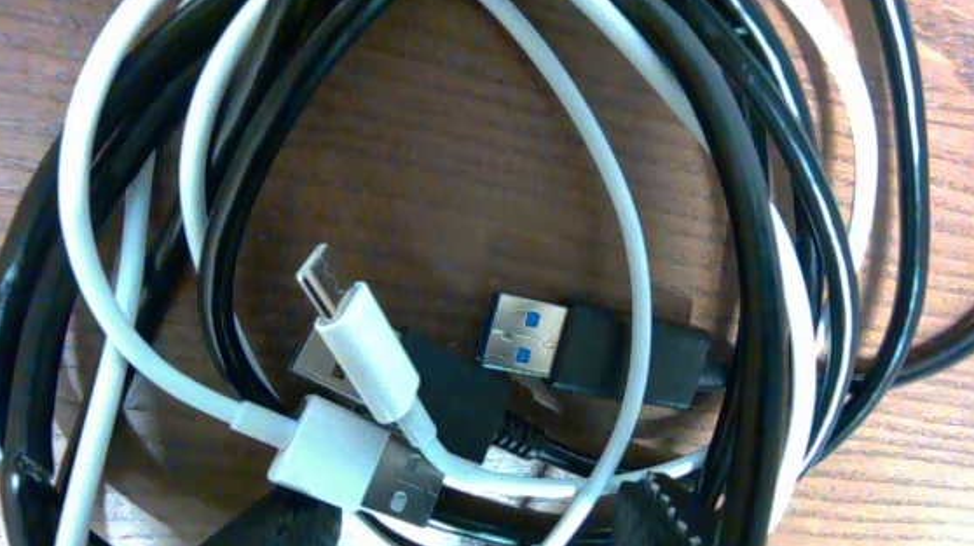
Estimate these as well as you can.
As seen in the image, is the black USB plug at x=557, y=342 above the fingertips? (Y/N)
Y
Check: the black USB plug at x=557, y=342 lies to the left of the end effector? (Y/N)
N
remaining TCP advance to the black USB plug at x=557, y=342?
~0.011 m
